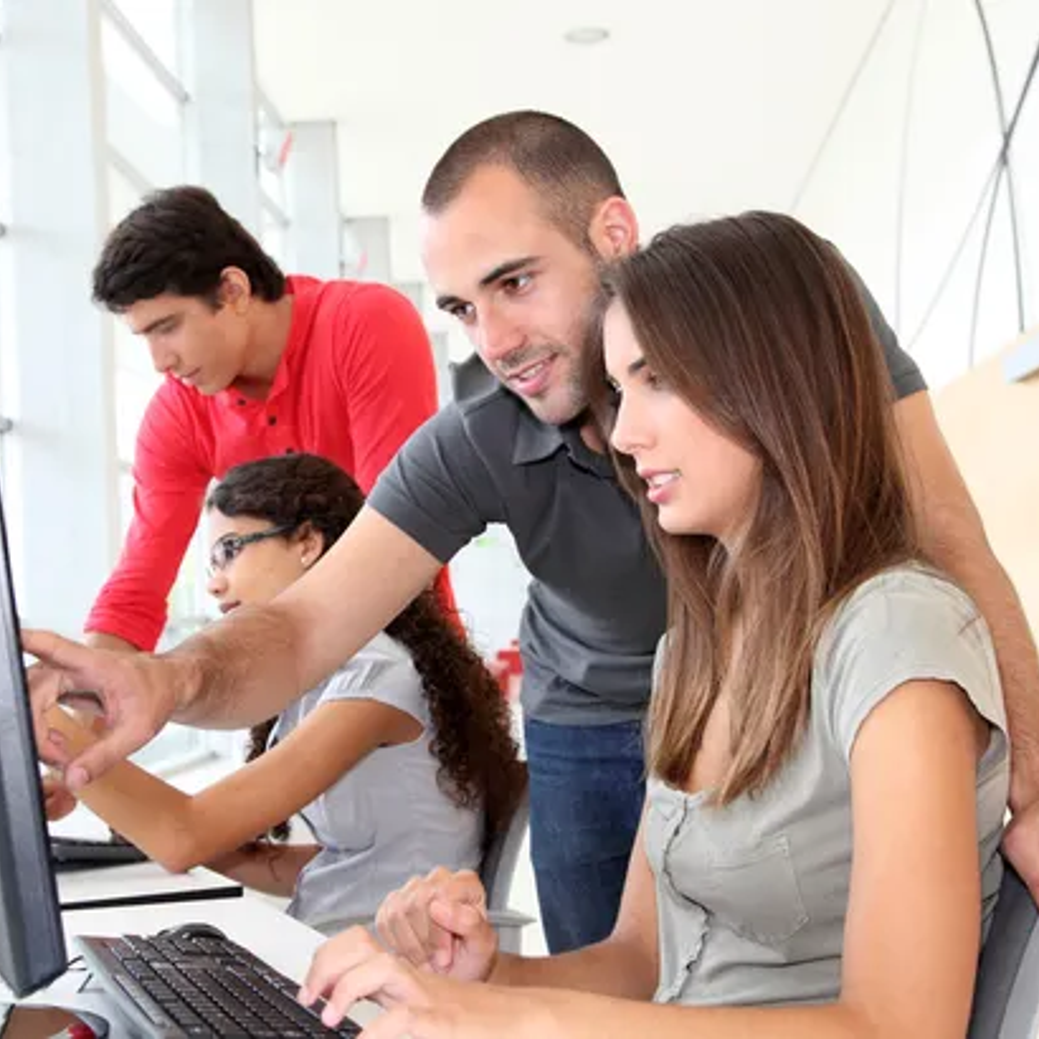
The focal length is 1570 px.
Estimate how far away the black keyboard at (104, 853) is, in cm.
160.1
